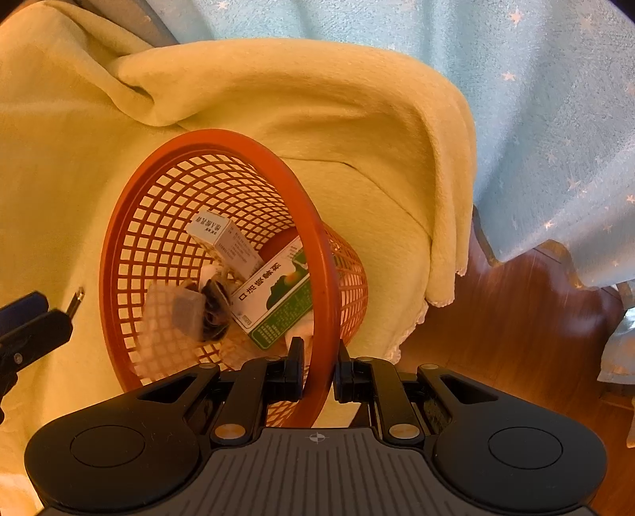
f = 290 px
Figure out whether the basket at 318,246 or point 516,386 is nearer the camera.
the basket at 318,246
Determine whether point 416,178 is located at a distance greater than 470 millimetres from the camera. (yes/no)
no
What depth does the camera see point 509,387 at? In mm, please.
539 millimetres
Straight-line distance, point 509,387 to the basket at 318,246? In mm, please.
684 millimetres
How far into the scene is point 507,170, counting from the camera? In mm, please.
332 millimetres
depth from camera for point 142,49
In mm, please.
294 millimetres
Checking: how far is point 355,76 from my camera right now? In mm, please.
170 millimetres
How far away does point 325,285 sit from the point where this was shot? In mm, please.
105 millimetres
